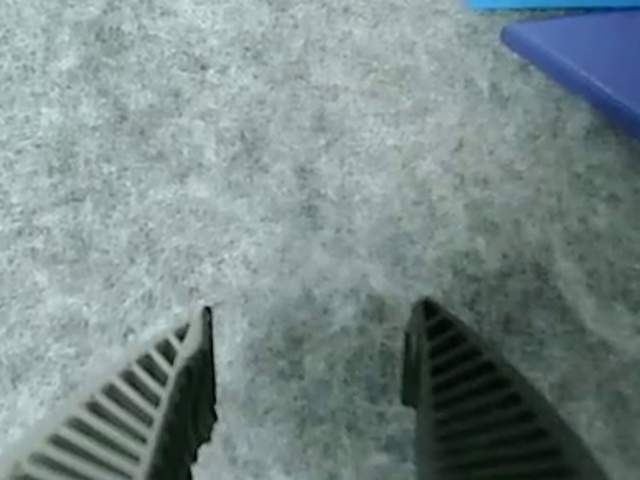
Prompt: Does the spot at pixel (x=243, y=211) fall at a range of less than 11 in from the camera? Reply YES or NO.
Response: YES.

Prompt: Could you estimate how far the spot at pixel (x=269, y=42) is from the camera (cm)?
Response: 15.6 cm.

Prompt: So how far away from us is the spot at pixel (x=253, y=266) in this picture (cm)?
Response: 15.6 cm.

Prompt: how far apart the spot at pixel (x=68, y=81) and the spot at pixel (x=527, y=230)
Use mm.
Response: 101 mm.

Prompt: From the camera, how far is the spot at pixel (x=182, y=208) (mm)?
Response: 157 mm.

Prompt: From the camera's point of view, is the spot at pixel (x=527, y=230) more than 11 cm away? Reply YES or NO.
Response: YES.

